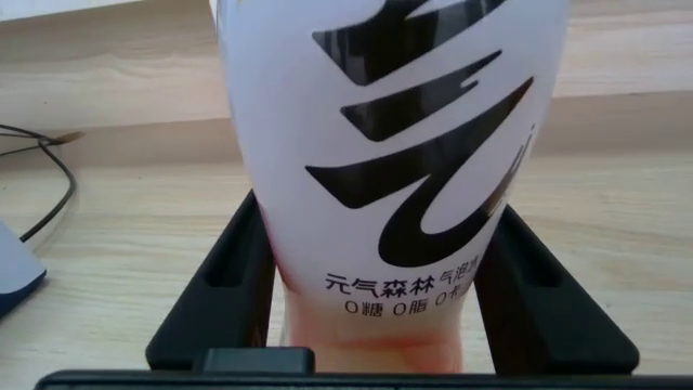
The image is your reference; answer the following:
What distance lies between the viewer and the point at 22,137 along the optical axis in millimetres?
561

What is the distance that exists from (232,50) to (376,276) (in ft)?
0.173

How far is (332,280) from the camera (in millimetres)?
80

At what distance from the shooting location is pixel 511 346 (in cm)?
8.1

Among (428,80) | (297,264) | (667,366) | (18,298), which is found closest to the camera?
(428,80)

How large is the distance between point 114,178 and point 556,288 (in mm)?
449

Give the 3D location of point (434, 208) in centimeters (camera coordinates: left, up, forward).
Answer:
(-1.7, -0.2, 6.8)

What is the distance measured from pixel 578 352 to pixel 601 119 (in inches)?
14.74

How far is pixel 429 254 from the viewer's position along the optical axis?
0.075 meters

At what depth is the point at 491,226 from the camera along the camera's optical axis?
80 millimetres

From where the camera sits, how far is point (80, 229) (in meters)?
0.322

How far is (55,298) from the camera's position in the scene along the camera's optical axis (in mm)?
249

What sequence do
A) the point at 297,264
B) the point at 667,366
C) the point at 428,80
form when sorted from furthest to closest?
the point at 667,366 → the point at 297,264 → the point at 428,80

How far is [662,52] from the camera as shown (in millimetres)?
366

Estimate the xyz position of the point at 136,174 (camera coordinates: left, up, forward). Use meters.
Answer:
(0.235, 0.024, 0.401)

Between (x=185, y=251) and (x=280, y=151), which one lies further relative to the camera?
(x=185, y=251)

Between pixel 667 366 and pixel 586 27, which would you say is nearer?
pixel 667 366

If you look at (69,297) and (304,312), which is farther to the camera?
(69,297)

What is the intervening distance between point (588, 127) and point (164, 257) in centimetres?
39.9

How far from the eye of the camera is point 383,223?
6.9 cm

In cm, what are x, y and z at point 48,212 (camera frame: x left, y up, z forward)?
(29.7, -1.6, 35.5)

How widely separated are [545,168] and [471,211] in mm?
270

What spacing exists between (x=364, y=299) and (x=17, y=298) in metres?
0.288
